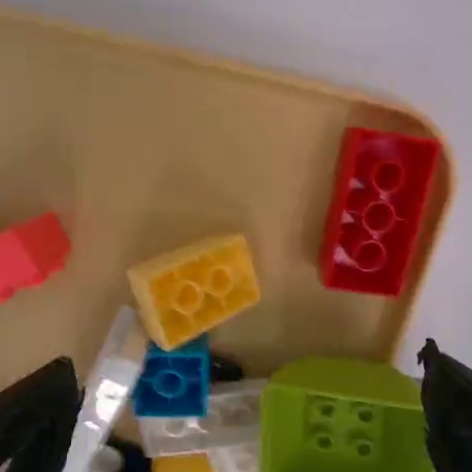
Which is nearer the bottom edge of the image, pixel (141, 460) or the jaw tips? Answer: Pixel (141, 460)
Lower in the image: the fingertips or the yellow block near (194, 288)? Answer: The fingertips
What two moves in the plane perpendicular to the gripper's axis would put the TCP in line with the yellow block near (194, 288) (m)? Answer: Left: 0.023 meters, then down: 0.021 meters
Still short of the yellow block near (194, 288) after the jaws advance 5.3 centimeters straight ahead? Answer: Yep
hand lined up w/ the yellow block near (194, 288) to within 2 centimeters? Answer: Nope
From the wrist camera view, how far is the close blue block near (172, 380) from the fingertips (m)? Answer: 0.091 meters
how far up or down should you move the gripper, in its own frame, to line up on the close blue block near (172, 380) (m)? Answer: Down: 0.062 meters
